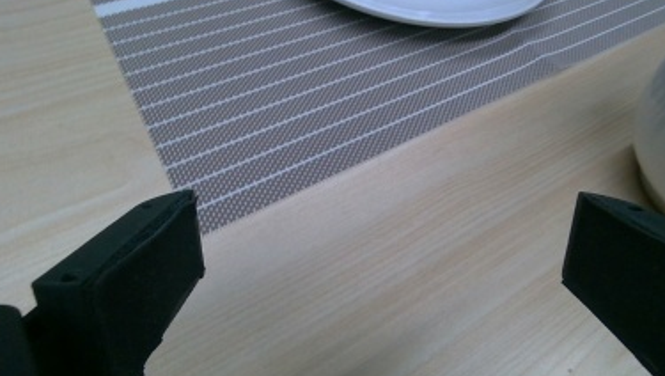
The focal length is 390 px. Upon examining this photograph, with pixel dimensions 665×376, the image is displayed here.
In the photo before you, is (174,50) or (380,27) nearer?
(174,50)

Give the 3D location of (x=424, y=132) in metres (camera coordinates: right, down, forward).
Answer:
(0.047, -0.029, 0.196)

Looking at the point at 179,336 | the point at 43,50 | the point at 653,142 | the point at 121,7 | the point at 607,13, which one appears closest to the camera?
the point at 179,336

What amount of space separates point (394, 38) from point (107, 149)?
0.547 feet

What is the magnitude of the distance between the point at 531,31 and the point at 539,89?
5.4cm

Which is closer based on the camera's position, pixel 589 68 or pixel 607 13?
pixel 589 68

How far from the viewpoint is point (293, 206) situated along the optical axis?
0.557 ft

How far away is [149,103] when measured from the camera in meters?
0.192

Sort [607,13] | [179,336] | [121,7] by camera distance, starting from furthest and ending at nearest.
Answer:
[607,13] > [121,7] > [179,336]

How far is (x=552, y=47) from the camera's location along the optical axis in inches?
9.44

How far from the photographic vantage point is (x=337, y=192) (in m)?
0.175

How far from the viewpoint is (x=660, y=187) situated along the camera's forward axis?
0.160 metres

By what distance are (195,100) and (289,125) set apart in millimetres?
49

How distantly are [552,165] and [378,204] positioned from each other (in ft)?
0.313

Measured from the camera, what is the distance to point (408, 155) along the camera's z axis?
0.188m

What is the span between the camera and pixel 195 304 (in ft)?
0.480

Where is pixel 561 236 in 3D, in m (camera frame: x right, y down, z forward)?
(0.105, 0.022, 0.172)

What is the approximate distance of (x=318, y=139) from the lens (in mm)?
188

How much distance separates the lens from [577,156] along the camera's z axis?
19.6 cm

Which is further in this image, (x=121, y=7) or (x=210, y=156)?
(x=121, y=7)

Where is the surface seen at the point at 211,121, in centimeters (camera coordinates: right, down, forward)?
(-5.9, -3.2, 18.9)

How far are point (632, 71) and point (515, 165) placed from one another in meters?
0.124

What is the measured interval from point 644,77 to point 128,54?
306 millimetres
